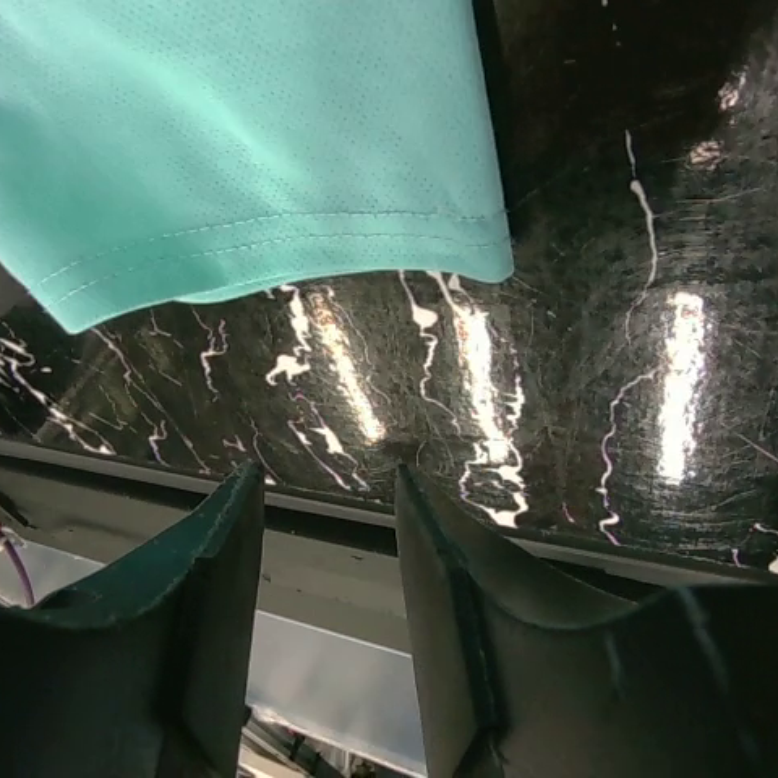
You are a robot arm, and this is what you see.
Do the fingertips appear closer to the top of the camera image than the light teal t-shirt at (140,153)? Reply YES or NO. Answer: NO.
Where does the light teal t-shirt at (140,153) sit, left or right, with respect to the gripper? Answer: Left.
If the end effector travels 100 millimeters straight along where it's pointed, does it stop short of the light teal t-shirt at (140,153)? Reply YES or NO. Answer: NO.
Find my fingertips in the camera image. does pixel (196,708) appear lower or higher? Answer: Lower.
